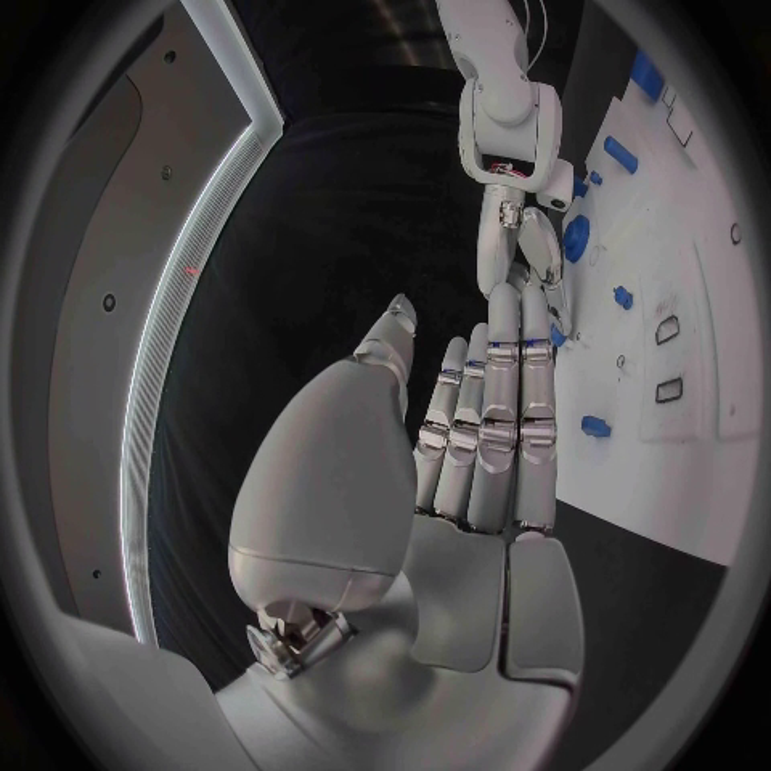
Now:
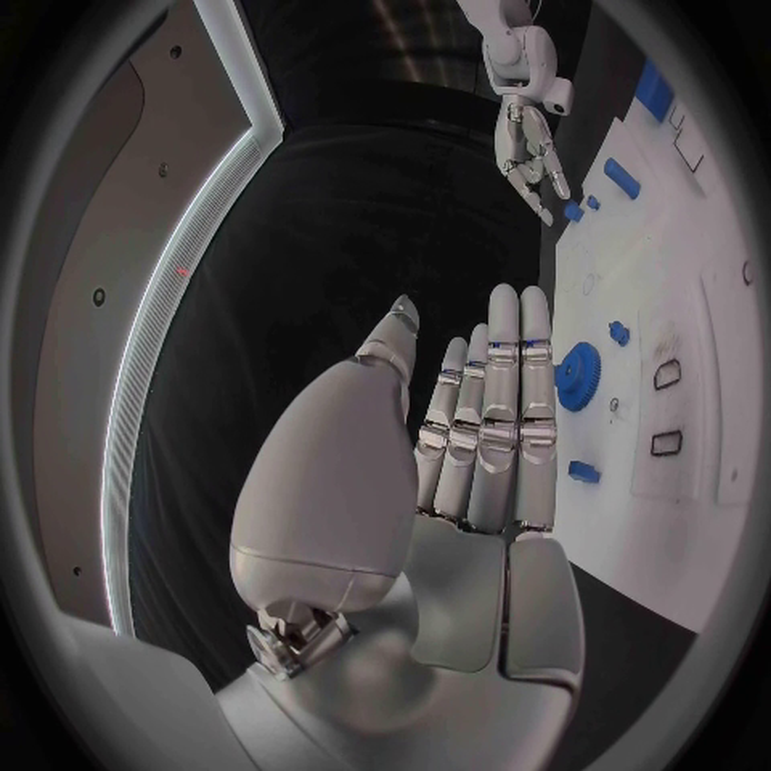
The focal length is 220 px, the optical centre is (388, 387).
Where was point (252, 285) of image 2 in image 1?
[262, 277]
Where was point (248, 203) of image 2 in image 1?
[252, 198]
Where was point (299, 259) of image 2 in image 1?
[308, 249]
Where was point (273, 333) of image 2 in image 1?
[285, 322]
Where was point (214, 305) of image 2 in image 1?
[224, 301]
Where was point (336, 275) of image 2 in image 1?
[345, 262]
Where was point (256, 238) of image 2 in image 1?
[263, 232]
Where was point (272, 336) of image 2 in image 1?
[284, 325]
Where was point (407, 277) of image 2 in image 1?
[416, 263]
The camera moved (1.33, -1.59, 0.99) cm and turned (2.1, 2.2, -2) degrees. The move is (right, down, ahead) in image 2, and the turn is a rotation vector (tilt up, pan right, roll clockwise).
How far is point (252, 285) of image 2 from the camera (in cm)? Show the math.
Same point in image 1: (262, 277)
Lens distortion: too large to triangulate
Depth by eye ~ 63.2 cm
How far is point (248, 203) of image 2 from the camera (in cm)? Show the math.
Same point in image 1: (252, 198)
Lens distortion: too large to triangulate
Depth by eye ~ 75.7 cm
